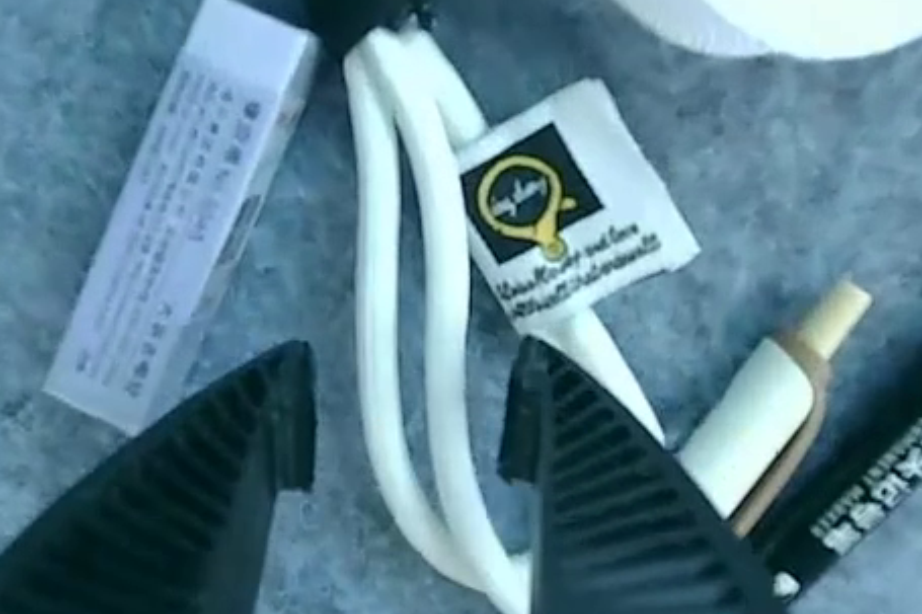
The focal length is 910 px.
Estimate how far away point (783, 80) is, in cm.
13.2
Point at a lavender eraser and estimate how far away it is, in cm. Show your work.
Pixel: (185, 217)
Opposite edges: (98, 419), (267, 17)
Size in the image = sqrt((267 - 98)^2 + (419 - 17)^2) = 436 px
True size: about 6.0 cm
Distance = focal length * true size / size in the image = 910 * 6.0 / 436 = 12.5 cm
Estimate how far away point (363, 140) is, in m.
0.13
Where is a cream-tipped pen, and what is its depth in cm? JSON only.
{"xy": [762, 388], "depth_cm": 13.0}
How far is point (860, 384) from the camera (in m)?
0.14
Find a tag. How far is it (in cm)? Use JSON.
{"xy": [570, 205], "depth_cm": 12.7}
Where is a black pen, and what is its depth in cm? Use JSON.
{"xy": [904, 461], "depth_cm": 13.0}
